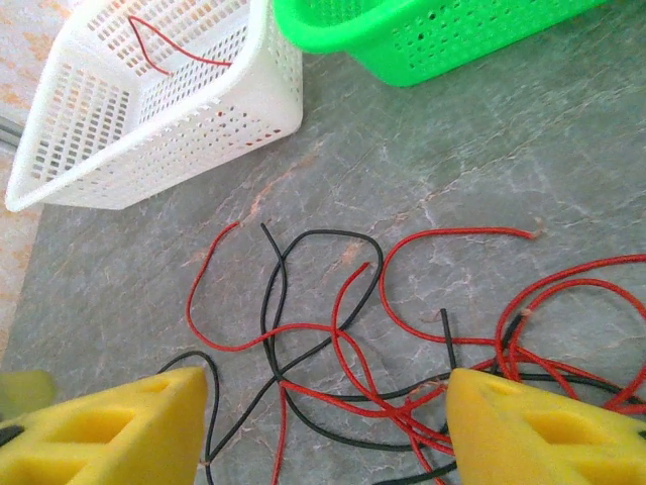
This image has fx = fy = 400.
Which is closest to the camera between the point at column 313, row 174 and the point at column 68, row 245? Of the point at column 313, row 174 and the point at column 68, row 245, the camera is closer to the point at column 313, row 174.
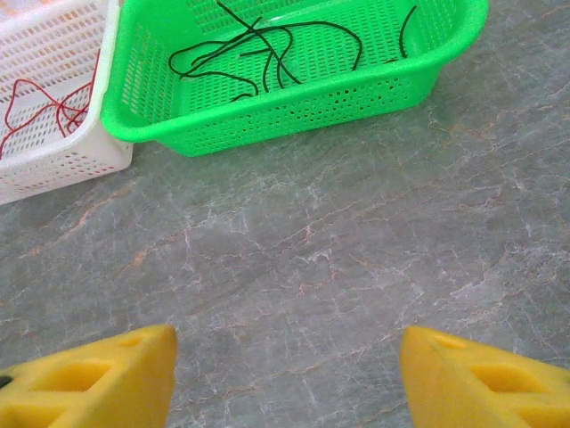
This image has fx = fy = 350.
Which is closest to the camera between the point at column 501, row 64 and the point at column 553, row 267? Of the point at column 501, row 64 and the point at column 553, row 267, the camera is closer to the point at column 553, row 267.
